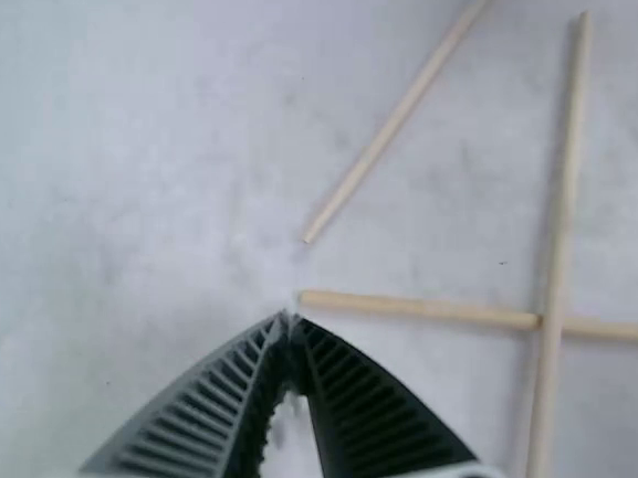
What's the depth of the spot at pixel (336,450) in this frame?
Around 94 millimetres
From where the camera is, is the spot at pixel (156,407) the more distant one compared to the spot at pixel (587,227)? Reply YES or NO.
NO
Is the spot at pixel (178,386) nearer the camera than the spot at pixel (588,279) is? Reply YES or NO.
YES
